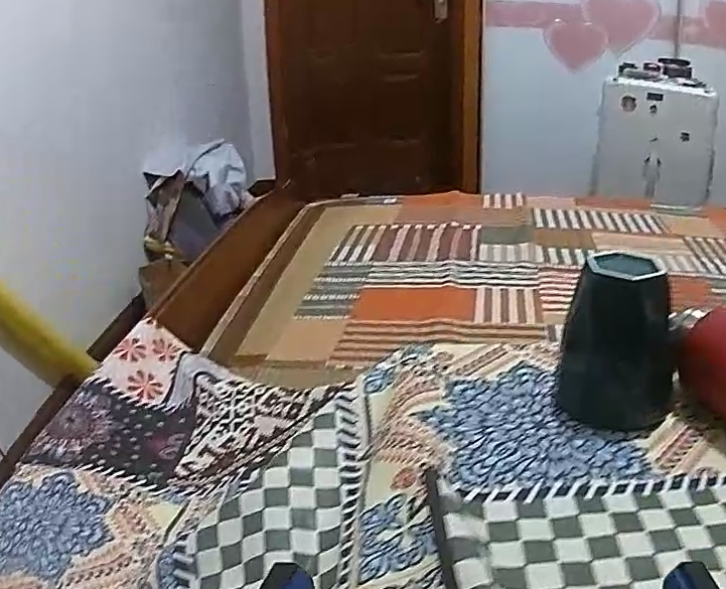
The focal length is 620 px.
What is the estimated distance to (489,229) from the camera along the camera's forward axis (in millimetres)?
1188

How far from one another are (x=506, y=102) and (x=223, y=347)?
1.605 m

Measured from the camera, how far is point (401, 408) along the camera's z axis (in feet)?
1.144

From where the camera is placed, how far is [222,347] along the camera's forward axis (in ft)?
2.763

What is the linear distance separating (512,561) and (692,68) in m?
2.179

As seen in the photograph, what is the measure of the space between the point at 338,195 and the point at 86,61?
5.192 feet

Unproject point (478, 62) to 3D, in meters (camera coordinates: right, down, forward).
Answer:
(0.362, -0.813, 2.020)

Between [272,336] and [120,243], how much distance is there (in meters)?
1.035

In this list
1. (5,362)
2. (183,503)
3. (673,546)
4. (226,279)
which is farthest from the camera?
(5,362)

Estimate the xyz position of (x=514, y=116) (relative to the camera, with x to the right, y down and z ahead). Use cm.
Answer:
(50.7, -64.7, 210.2)

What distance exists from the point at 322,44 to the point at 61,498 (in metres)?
2.551

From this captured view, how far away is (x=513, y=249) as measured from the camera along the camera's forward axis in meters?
1.084

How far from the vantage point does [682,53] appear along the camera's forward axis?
1.874 metres

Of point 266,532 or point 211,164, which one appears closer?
point 266,532

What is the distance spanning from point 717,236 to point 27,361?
1.512 meters

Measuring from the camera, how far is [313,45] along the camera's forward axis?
2.636 metres

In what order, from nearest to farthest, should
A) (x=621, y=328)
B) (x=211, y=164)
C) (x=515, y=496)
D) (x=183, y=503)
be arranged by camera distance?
(x=515, y=496), (x=621, y=328), (x=183, y=503), (x=211, y=164)

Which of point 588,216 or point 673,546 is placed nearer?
point 673,546

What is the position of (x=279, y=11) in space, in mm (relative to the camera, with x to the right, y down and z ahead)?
(-423, -1281, 2585)

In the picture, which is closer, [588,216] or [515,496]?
[515,496]

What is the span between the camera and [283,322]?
2.945 feet

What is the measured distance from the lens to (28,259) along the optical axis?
4.150ft

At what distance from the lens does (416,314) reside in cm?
87.7
